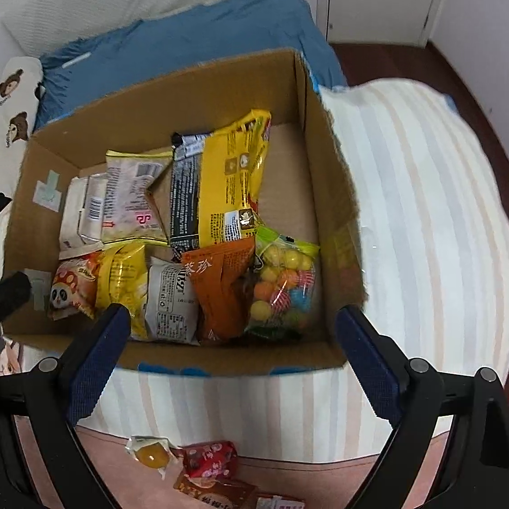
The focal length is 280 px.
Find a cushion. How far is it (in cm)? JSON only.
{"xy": [427, 213], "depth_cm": 23.7}
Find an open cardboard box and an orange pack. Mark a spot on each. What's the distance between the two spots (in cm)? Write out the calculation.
Open cardboard box: pixel (329, 177), depth ≈ 20.8 cm
Orange pack: pixel (225, 285), depth ≈ 22.5 cm
Offset across the image ≈ 11.9 cm
Depth offset = 22.5 − 20.8 = 1.7 cm
Total distance = √(offset across the image² + depth offset²) = √(11.9² + 1.7²) = 12.0 cm
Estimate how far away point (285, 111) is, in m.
0.279
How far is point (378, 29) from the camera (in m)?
1.285
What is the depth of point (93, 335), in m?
0.086
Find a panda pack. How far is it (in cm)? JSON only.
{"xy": [73, 289], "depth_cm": 25.7}
